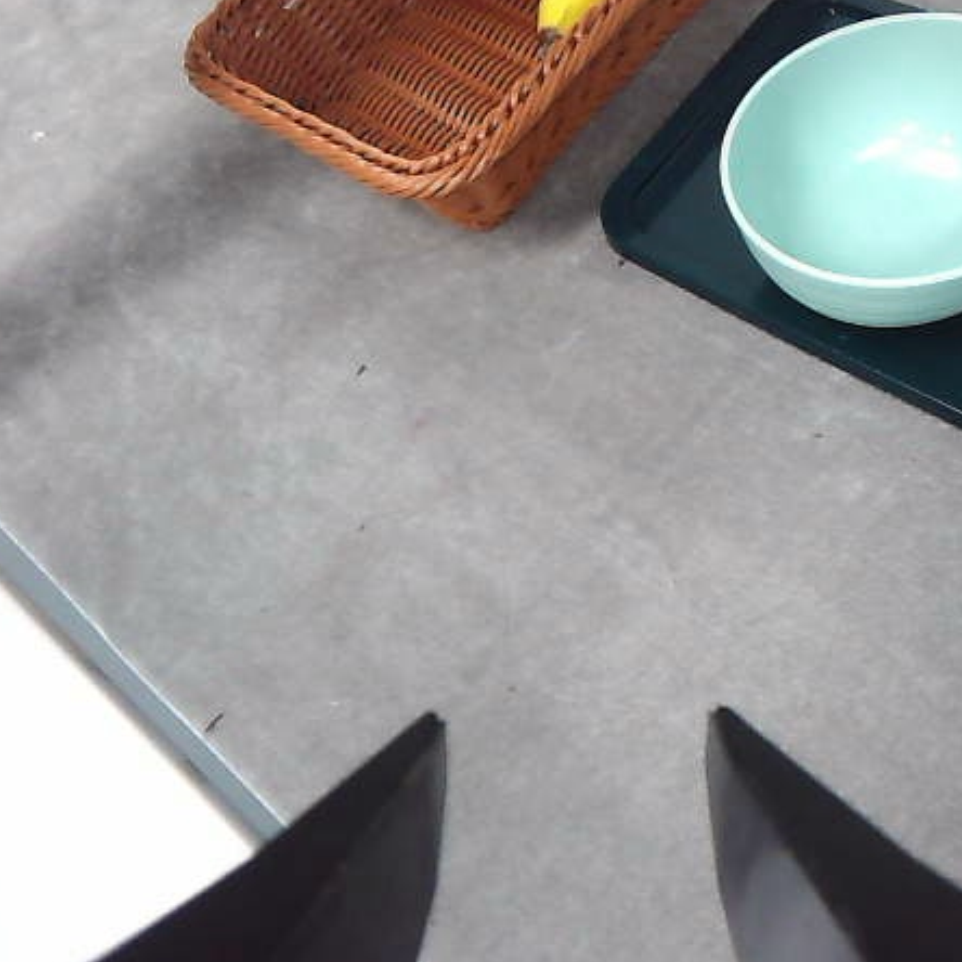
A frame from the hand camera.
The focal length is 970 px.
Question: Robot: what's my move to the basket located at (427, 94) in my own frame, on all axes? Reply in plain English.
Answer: To touch the basket, the robot must shift its gripper 2.8 inches left, 3.4 inches up and 16.4 inches forward.

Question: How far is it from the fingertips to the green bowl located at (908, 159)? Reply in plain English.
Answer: Right now, the green bowl is 13.1 inches from the gripper tips.

